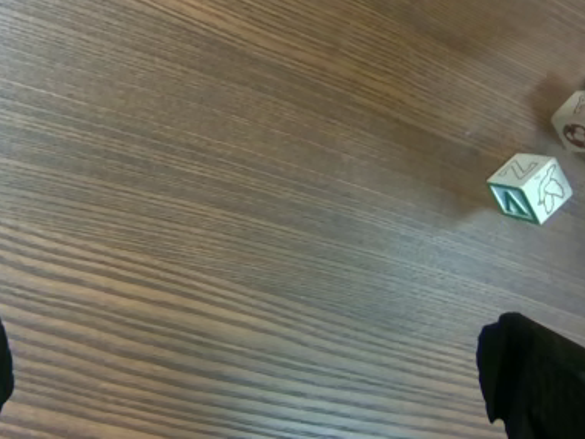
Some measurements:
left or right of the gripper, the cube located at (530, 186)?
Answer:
right
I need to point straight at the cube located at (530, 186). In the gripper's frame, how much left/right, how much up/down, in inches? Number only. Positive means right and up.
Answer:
(6.4, -2.6)
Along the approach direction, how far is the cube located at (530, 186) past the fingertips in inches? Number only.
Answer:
7.2
